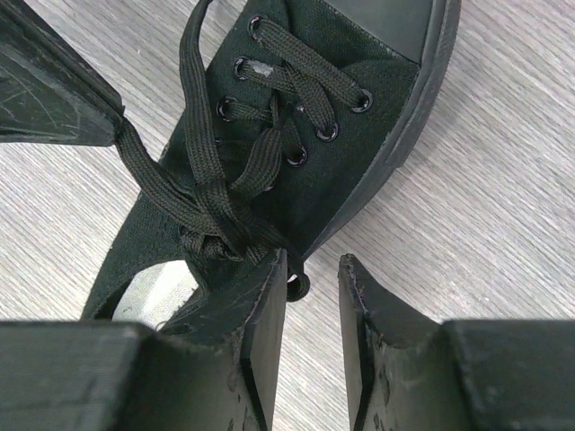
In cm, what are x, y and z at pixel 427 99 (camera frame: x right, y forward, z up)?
(5.4, 14.7, 4.5)

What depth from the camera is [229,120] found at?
0.154 m

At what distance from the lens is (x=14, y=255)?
0.802 feet

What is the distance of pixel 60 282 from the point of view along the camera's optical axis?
239 mm

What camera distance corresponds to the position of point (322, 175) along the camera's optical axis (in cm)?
15.8

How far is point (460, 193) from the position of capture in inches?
6.96

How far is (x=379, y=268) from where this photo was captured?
191mm

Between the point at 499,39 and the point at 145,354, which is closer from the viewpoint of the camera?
the point at 145,354

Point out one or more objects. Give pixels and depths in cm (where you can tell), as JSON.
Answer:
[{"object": "lace", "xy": [151, 172]}, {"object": "pale insole", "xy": [164, 287], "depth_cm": 16.8}]

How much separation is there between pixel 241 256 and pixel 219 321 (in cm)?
6.3

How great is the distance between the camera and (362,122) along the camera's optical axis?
0.491 feet

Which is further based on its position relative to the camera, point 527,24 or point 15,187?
point 15,187

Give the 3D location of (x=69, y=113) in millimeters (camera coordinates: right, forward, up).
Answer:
(-70, 130, 33)

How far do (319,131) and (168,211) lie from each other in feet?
0.208

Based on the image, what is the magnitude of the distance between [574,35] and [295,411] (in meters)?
0.228

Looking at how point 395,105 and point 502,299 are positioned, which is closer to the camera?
point 395,105

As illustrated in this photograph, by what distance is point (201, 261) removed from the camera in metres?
0.148

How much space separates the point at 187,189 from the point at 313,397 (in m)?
0.137
